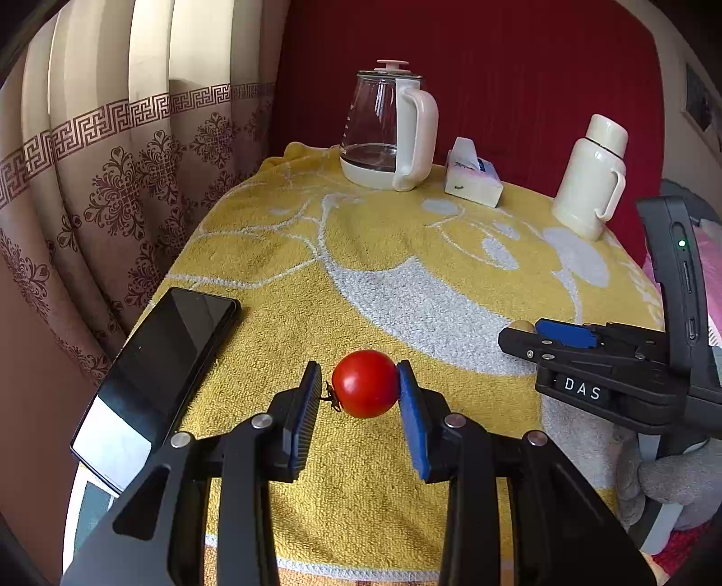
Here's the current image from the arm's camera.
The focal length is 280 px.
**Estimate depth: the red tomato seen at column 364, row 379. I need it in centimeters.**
10.4cm

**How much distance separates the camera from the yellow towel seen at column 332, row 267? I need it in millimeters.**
247mm

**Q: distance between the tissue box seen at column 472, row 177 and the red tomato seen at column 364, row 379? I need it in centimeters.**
39.5cm

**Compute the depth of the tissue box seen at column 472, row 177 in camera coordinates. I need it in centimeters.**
38.1cm

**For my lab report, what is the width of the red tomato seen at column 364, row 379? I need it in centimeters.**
2.6cm

